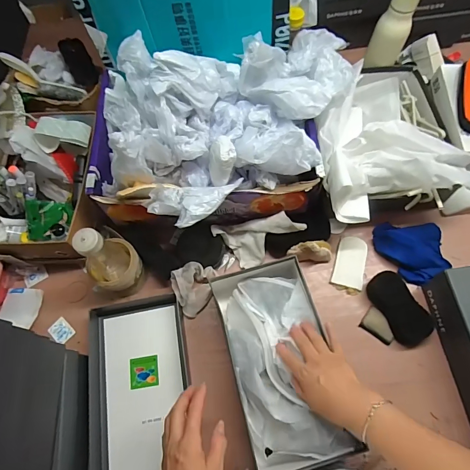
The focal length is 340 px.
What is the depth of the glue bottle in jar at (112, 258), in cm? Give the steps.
Endpoints: (85, 228), (129, 294)
Actual size ≈ 13.6 cm
Apparent size = √((129 − 85)² + (294 − 228)²) = 79 px
Depth = focal length × actual size / apparent size = 340 × 13.6 / 79 = 58.5 cm
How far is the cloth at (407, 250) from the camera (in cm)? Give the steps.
Endpoints: (372, 244), (441, 244)
Actual size ≈ 13.0 cm
Apparent size = 441 − 372 = 69 px
Depth = focal length × actual size / apparent size = 340 × 13.0 / 69 = 64.1 cm
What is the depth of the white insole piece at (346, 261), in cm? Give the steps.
Endpoints: (357, 237), (344, 288)
Actual size ≈ 10.2 cm
Apparent size = √((357 − 344)² + (288 − 237)²) = 53 px
Depth = focal length × actual size / apparent size = 340 × 10.2 / 53 = 65.4 cm
